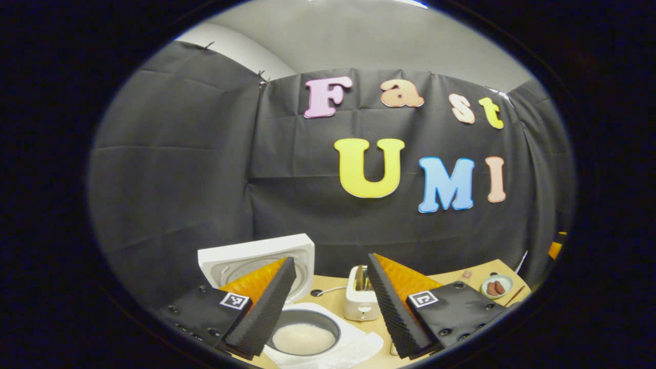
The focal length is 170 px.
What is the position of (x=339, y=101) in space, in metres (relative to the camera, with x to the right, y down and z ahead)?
(0.061, -0.564, 0.829)

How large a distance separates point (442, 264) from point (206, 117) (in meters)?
1.647

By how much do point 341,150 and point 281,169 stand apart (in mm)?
354

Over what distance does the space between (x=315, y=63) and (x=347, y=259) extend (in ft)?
9.123

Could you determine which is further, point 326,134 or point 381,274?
point 326,134

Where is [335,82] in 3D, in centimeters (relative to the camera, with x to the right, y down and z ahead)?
(4.6, -73.4, 82.5)

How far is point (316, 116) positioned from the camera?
0.862 m

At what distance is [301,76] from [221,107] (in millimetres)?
589

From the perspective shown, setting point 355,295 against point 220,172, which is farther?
point 220,172

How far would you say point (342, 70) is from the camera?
81.7 centimetres

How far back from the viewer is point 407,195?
0.766 metres

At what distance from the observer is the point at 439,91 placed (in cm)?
67.2

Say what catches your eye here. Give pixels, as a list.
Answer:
- pot (303, 338)
- white rice cooker (331, 352)

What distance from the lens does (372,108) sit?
789 millimetres

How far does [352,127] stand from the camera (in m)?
0.825

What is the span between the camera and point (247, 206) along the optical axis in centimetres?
89.4

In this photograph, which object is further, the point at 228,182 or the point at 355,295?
the point at 228,182

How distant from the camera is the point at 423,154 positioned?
742mm
